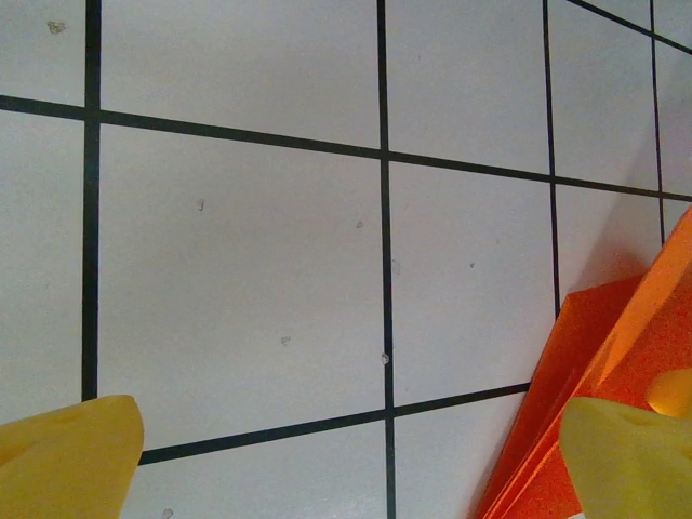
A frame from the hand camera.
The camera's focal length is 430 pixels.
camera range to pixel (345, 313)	15.7 cm
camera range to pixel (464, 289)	18.4 cm
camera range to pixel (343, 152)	16.0 cm
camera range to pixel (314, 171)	15.4 cm
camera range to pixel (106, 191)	12.4 cm
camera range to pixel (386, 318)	16.5 cm
